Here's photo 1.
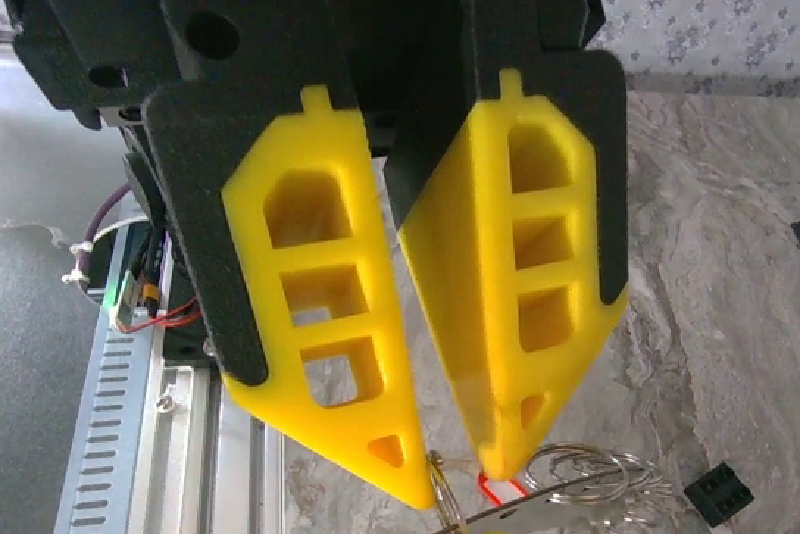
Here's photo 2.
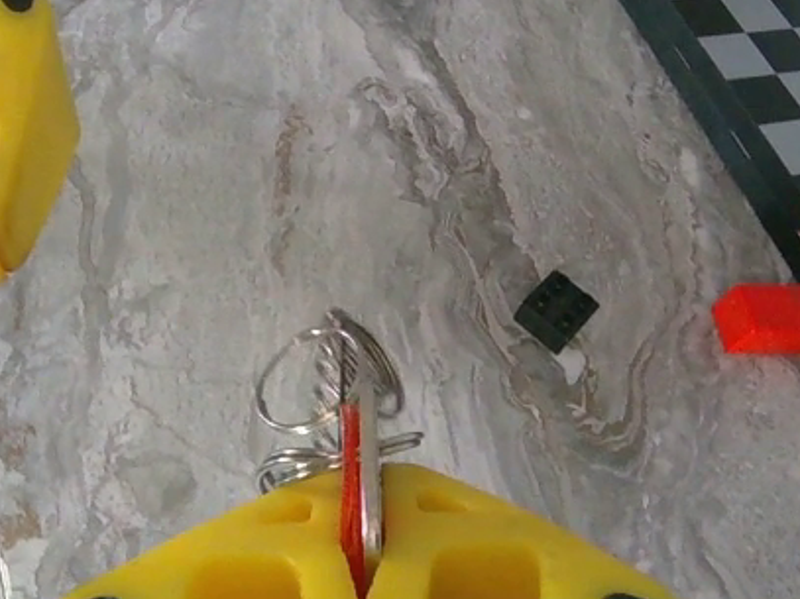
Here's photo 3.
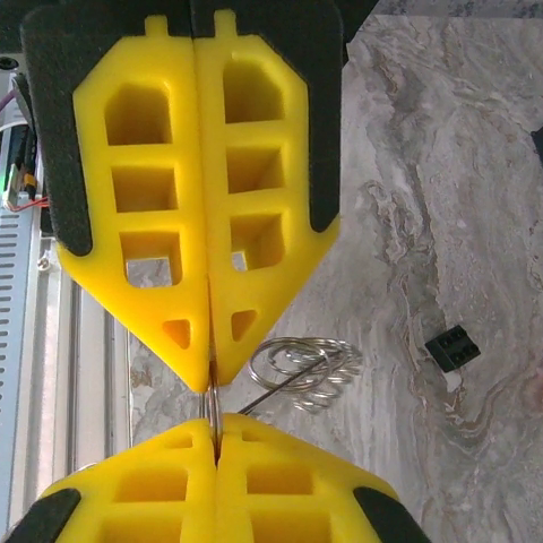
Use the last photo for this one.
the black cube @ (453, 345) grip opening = 37 mm.
